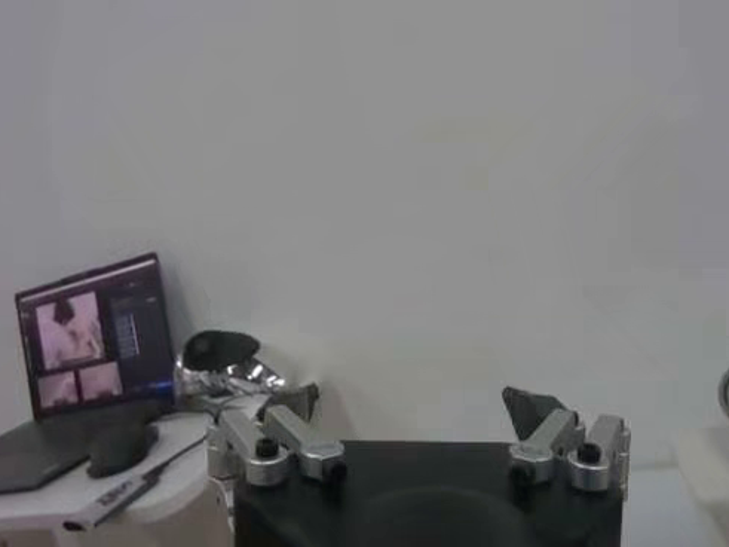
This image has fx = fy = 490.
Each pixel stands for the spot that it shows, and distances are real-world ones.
distance point (x=458, y=286) to point (x=377, y=97): 297 mm.
3D dist point (x=507, y=326) to point (x=694, y=373): 242 mm.
depth at point (x=377, y=97): 710 mm.
straight-line distance point (x=453, y=171) to point (x=619, y=302): 284 mm.
